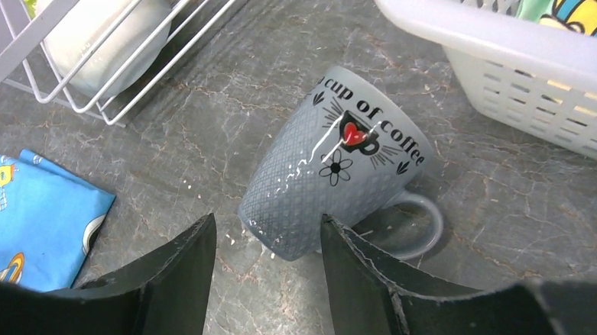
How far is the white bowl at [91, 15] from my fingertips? about 220 millimeters
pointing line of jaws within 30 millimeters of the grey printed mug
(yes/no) no
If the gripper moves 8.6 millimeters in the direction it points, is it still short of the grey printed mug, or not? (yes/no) yes
